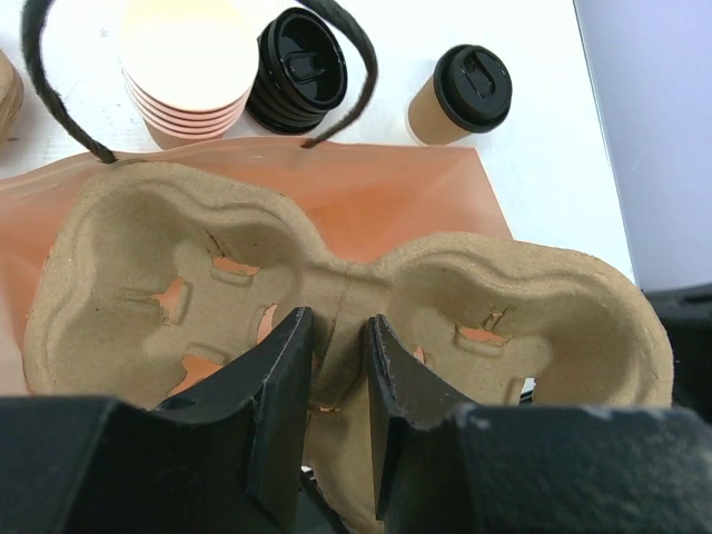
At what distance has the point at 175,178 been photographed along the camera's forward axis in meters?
0.150

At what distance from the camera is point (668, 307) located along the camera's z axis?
0.173m

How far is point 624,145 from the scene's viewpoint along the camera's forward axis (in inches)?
26.12

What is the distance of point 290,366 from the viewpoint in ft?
0.336

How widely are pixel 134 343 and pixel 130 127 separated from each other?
309mm

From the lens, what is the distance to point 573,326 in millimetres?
153

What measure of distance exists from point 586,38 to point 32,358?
0.796 m

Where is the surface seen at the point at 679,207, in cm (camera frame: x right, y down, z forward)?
(46.1, -9.1, 61.2)

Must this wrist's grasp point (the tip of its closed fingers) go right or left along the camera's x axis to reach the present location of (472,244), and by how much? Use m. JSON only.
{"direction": "right", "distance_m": 0.044}

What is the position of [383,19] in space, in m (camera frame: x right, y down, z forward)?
(0.035, -0.297, 0.510)

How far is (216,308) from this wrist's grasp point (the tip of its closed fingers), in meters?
0.050

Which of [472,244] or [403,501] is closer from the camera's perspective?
[403,501]

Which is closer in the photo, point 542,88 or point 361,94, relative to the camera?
point 361,94

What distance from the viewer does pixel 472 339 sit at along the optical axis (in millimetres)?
166

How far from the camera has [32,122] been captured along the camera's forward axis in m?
0.368

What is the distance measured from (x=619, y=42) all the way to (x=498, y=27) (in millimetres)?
214

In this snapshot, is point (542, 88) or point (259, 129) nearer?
point (259, 129)

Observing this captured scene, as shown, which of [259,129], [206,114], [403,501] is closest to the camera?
[403,501]

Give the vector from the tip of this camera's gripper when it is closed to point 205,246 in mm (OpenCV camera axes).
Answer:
(-51, -27, 15)

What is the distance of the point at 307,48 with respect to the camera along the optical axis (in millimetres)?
410

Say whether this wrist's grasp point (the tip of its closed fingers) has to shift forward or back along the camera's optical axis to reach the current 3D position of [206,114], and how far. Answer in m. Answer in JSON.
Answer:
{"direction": "forward", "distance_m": 0.144}

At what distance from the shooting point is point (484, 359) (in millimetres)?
166

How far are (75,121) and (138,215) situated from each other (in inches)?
11.98

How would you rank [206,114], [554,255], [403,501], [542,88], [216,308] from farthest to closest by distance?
1. [542,88]
2. [206,114]
3. [216,308]
4. [554,255]
5. [403,501]

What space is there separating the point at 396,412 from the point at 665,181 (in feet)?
2.375

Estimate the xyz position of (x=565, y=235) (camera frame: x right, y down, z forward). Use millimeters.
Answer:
(284, -49, 584)

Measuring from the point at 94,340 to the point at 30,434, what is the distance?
13.7cm
